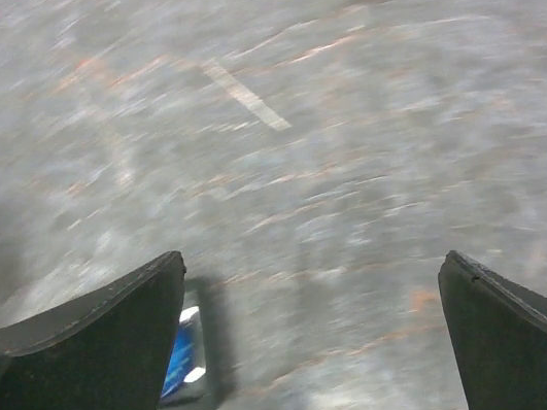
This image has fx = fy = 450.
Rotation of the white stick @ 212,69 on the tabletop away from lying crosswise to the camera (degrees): 42
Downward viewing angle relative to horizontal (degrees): 76
